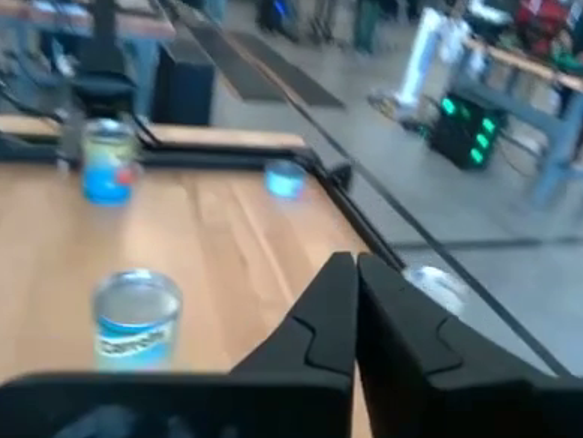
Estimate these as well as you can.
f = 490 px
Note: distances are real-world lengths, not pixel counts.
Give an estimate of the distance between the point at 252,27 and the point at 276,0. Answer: ~1.4 ft
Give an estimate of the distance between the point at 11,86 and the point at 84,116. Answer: ~8.6 ft
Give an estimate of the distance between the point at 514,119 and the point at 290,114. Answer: ~5.9 ft
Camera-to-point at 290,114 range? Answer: ~13.2 ft
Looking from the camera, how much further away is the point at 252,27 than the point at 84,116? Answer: ~16.2 ft
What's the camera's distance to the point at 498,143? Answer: ~12.5 ft
